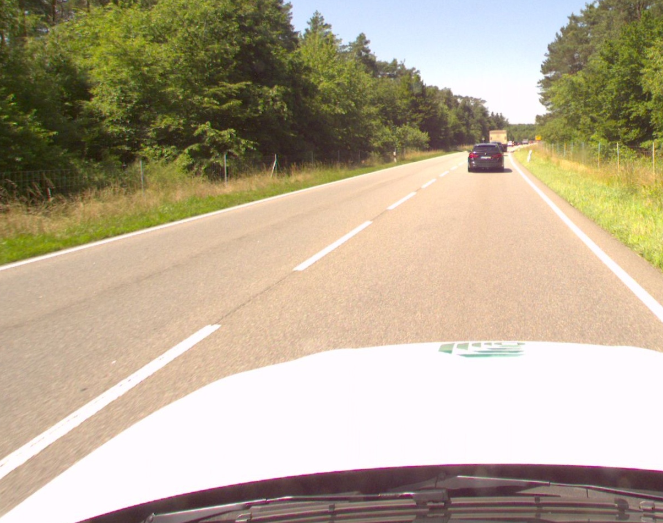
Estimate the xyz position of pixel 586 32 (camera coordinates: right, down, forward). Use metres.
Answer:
(36.21, -31.86, 67.11)

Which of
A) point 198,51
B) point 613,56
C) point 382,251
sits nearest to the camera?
point 382,251

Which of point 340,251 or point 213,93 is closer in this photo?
point 340,251

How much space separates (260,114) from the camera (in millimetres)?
29151

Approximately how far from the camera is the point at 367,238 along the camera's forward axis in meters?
8.88

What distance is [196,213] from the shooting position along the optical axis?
13.3 metres

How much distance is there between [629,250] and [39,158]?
1965 cm

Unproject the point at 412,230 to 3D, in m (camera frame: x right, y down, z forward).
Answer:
(1.44, -0.50, 9.44)

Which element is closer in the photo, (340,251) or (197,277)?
(197,277)

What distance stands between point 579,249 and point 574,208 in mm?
4717

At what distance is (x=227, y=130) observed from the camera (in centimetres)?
2954

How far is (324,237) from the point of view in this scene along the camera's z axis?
9.15 m

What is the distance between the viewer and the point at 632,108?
105 feet

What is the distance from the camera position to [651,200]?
11338mm

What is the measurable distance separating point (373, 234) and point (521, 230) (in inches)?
99.4

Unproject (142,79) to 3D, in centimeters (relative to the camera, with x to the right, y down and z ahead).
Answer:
(-844, -838, 2661)

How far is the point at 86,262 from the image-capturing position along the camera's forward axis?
8.46 metres

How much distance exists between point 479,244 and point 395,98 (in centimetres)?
7125

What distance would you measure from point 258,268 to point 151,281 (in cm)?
113

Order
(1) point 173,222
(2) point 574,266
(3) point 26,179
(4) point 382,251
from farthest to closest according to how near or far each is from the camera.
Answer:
(3) point 26,179, (1) point 173,222, (4) point 382,251, (2) point 574,266

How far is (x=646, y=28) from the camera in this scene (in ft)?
99.1

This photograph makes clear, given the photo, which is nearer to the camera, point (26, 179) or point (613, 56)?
point (26, 179)

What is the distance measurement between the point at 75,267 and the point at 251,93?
22846 mm
